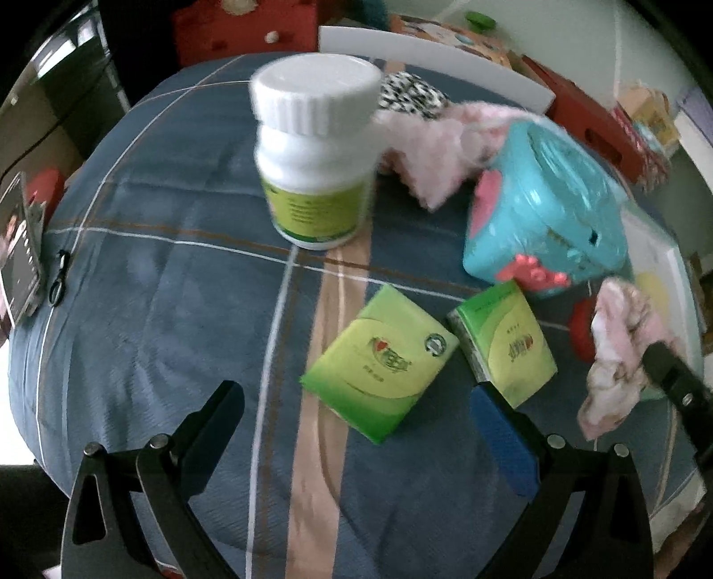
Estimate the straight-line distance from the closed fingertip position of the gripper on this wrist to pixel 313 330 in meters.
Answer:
0.033

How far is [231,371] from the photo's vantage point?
0.129 meters

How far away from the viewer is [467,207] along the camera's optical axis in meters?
0.180

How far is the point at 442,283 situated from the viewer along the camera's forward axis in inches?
6.19

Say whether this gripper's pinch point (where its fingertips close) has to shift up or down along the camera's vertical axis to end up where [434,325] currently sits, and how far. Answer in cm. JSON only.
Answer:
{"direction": "up", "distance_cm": 2.6}

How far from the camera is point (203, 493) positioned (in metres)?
0.105

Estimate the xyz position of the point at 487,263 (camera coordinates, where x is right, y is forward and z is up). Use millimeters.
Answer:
(74, 141, 24)

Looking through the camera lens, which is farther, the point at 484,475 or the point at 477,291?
the point at 477,291

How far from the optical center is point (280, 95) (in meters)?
0.067

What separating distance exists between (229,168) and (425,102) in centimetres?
15.4

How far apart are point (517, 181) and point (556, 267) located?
5.1 centimetres

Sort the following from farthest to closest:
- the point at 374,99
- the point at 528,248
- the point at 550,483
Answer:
1. the point at 528,248
2. the point at 374,99
3. the point at 550,483

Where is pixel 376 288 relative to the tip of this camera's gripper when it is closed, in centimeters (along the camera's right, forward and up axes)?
(1.2, 2.2, 4.5)

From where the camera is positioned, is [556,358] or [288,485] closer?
[288,485]

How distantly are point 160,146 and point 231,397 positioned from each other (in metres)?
0.236

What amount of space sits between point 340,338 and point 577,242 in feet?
0.382

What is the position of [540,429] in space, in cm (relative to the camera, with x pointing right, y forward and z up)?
(11.7, 13.2, -7.7)

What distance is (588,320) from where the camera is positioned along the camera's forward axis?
0.145 meters

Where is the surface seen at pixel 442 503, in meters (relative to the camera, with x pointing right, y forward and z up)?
(0.047, 0.115, -0.106)

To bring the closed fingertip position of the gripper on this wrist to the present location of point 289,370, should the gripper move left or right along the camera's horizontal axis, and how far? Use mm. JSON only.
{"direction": "left", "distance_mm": 33}

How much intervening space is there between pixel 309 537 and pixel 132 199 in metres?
0.262

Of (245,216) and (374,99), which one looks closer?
(374,99)

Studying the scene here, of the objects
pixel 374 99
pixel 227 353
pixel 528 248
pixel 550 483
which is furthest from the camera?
pixel 227 353

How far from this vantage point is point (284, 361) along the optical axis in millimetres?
134

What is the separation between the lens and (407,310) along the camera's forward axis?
127 millimetres

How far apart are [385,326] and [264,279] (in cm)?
7.3

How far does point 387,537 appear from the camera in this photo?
0.348ft
